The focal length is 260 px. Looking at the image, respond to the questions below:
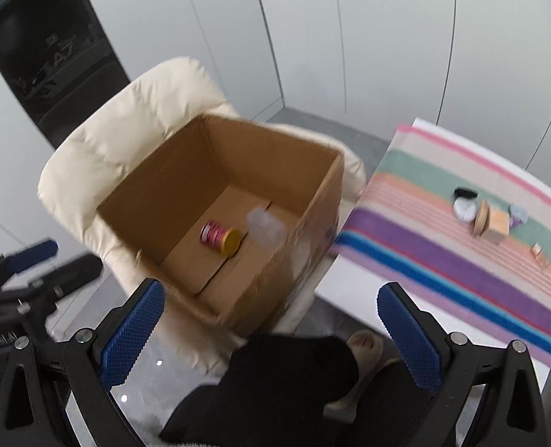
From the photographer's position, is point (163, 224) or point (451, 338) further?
point (163, 224)

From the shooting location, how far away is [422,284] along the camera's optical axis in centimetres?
37.0

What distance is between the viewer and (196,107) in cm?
54.5

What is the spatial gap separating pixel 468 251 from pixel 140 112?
74.9 centimetres

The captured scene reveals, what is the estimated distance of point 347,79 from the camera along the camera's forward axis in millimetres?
1005

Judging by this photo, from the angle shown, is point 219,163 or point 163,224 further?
point 219,163

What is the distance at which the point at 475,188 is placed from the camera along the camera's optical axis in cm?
43.3

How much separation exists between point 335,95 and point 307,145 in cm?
96.6

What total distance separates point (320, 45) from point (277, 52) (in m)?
0.286

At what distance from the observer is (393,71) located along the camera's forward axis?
32.26 inches

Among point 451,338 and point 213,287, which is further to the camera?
point 213,287

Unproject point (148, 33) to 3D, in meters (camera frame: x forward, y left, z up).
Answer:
(0.644, 0.454, 0.676)

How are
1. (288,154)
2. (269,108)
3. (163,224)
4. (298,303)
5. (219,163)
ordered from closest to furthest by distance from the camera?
(288,154) < (298,303) < (163,224) < (219,163) < (269,108)

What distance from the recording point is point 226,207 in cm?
57.5

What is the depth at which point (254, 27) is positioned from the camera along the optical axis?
96.6cm

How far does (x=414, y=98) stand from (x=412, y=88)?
0.050 m

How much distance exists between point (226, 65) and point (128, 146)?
751mm

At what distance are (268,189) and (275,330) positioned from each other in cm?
27.7

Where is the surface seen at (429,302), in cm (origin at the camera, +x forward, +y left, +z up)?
(35.1, -25.3, -13.3)

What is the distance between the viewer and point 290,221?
0.527 metres

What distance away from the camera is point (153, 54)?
2.347 feet

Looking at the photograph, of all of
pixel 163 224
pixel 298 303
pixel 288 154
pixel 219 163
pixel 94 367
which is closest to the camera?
pixel 94 367

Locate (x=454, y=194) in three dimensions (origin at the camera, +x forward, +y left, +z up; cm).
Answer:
(42.8, -36.6, 5.3)
